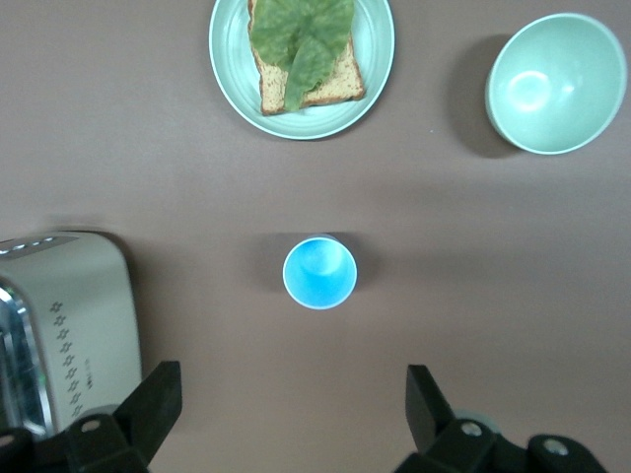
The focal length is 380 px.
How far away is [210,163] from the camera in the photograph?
0.457m

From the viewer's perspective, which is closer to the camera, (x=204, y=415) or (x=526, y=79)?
(x=526, y=79)

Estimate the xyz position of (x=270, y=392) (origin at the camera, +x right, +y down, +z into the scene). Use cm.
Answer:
(-6.5, 20.6, 51.7)

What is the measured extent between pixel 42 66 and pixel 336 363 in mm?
503

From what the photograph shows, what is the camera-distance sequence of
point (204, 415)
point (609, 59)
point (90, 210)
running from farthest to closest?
point (204, 415)
point (90, 210)
point (609, 59)

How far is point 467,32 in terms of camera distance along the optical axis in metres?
0.422

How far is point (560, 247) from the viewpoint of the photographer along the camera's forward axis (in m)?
0.469

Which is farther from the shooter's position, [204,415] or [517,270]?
[204,415]

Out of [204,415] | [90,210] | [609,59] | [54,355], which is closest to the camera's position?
[54,355]

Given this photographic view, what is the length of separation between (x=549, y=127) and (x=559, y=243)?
144mm

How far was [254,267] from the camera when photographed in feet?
1.583

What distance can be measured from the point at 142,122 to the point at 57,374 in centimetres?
28.3

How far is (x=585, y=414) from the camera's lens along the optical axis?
51.5 centimetres

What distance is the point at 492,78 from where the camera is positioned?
383 mm

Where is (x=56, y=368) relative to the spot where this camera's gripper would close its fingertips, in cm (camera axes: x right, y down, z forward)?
(-22.4, 5.2, 17.5)

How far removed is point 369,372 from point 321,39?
40.7 centimetres

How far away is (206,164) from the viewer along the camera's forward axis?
1.499ft

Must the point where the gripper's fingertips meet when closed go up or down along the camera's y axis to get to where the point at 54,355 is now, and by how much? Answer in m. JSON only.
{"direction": "down", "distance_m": 0.040}

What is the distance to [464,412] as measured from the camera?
518 mm

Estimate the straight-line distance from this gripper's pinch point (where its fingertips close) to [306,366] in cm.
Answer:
36.0

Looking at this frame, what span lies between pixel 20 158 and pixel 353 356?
0.481 meters

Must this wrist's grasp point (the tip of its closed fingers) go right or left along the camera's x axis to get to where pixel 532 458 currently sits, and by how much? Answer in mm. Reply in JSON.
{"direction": "right", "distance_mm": 64}

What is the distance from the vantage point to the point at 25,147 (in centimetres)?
45.5

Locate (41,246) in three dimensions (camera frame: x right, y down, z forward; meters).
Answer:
(-0.281, 0.006, 0.384)

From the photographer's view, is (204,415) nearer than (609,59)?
No

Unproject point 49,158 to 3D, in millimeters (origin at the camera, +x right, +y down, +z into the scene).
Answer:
(-325, -100, 457)

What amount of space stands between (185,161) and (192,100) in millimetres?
71
